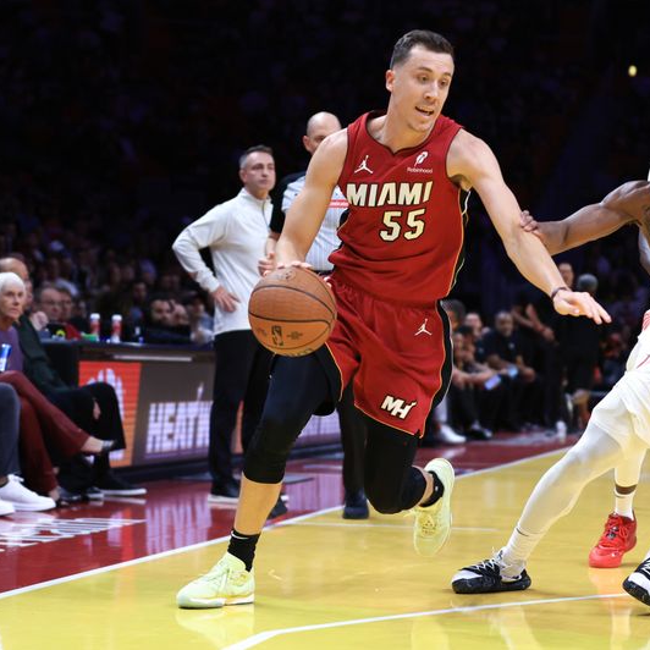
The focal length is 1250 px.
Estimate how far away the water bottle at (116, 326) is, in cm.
896.1
